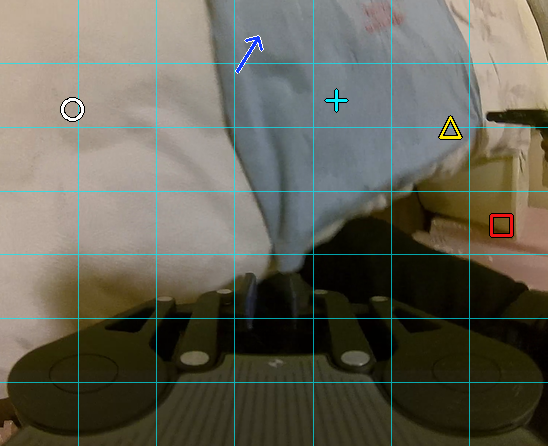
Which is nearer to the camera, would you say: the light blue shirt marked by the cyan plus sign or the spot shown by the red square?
the light blue shirt marked by the cyan plus sign
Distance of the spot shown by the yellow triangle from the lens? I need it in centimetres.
roughly 29.2 cm
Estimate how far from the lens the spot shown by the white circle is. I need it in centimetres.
roughly 11.3 cm
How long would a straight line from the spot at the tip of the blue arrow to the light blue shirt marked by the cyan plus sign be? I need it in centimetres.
roughly 7.7 cm
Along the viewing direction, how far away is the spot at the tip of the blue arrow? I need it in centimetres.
roughly 15.1 cm
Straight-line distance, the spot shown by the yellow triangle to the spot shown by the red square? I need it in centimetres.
roughly 92.3 cm
